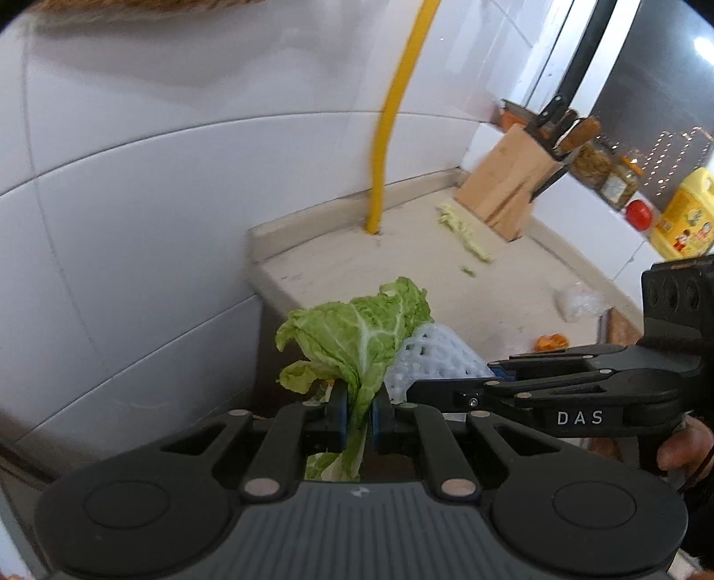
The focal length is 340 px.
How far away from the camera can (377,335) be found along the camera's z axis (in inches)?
5.80

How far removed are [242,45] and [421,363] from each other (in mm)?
261

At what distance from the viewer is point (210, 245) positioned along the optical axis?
318 mm

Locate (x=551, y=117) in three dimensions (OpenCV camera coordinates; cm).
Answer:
(35.3, -32.1, 47.9)

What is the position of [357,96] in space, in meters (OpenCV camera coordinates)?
(0.000, -0.220, 0.336)

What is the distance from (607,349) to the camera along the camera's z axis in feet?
0.586

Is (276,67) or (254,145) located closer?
(276,67)

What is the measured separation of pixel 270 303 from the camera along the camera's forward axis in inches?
15.22

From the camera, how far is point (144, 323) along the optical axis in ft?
0.975

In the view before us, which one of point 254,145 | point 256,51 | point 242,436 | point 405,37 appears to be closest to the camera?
point 242,436

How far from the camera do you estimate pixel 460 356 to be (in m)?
0.181

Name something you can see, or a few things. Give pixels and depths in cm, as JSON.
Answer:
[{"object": "table", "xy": [357, 268], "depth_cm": 41.3}]

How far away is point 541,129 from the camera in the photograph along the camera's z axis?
502 millimetres

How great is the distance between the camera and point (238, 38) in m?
0.189

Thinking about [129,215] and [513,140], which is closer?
[129,215]

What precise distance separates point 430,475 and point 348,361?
0.084 meters

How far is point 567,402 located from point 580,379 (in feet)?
0.082

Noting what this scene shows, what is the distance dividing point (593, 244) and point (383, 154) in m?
0.511
